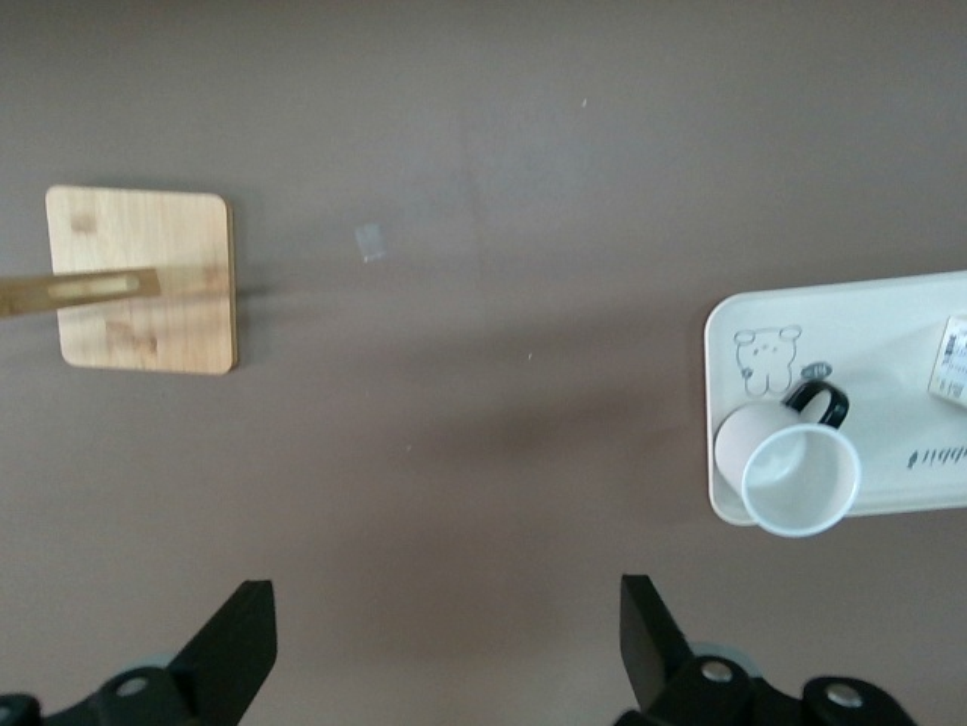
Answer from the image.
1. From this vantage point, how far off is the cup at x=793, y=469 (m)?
0.549 m.
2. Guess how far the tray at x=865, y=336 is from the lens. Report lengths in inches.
20.4 in.
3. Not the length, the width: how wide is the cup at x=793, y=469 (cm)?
9.5 cm.
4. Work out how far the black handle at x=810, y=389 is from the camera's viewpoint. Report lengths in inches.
19.9 in.
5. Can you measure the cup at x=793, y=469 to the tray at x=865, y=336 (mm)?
136 mm.
